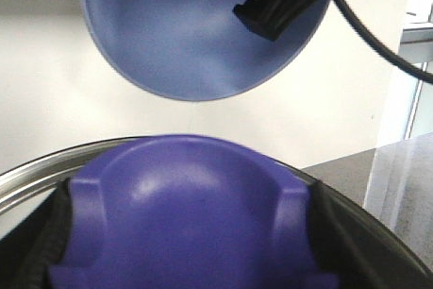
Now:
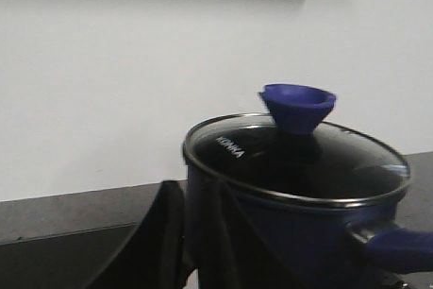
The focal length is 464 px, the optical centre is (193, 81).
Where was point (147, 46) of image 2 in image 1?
[35, 88]
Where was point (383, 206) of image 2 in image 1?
out of view
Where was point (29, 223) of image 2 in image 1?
out of view
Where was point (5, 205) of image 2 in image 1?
out of view
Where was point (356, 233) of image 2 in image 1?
out of view
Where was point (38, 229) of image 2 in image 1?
out of view
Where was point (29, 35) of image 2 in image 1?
out of view
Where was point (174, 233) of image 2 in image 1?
on the gripper
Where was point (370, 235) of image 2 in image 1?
out of view
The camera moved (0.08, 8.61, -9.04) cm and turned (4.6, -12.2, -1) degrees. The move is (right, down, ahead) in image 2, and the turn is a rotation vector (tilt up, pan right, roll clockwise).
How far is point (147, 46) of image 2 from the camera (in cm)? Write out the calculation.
In image 1: (35, 88)
Lens distortion: small
Without the rotation = (35, 88) rotated by (-4.6, 12.2, 1) degrees = (138, 123)
Parallax in y = 123 - 46 = 77 px
Pixels from centre = 123 - 81 = 42 px
Depth = (focal length * move down - pixels from centre * move ahead) / parallax = (464 * 8.61 - 42 * (-9.04)) / 77 = (3995.04 - (-379.68)) / 77 = 4374.72 / 77 = 56.8 cm
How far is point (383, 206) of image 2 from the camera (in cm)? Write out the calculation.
In image 1: out of view, so can't triangulate
Depth ~ 29.5 cm
